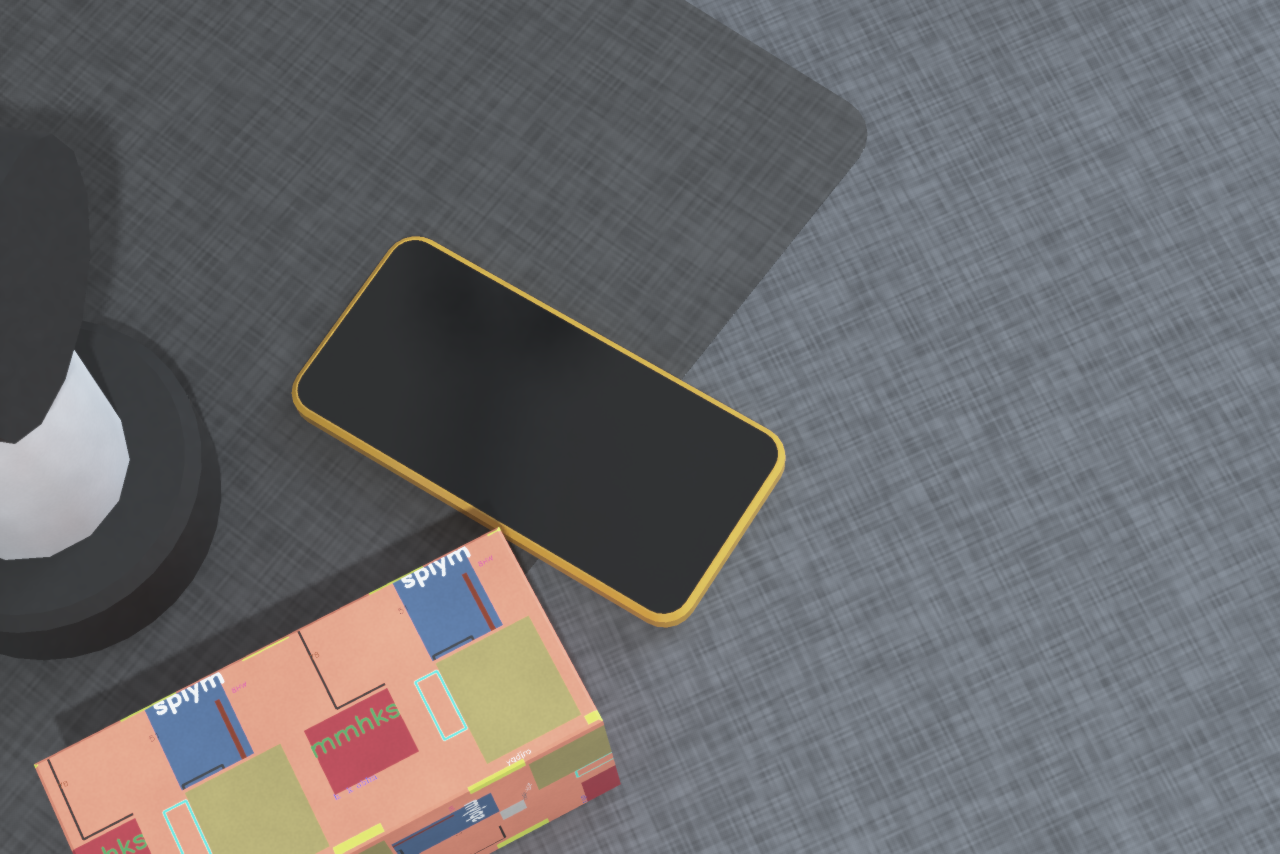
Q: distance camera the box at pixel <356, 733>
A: about 68 centimeters
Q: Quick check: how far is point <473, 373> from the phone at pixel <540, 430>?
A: about 3 centimeters
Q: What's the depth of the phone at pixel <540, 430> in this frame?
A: about 77 centimeters
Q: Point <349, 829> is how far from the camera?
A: about 67 centimeters
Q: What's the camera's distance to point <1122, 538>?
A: about 76 centimeters
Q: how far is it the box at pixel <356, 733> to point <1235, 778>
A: about 25 centimeters
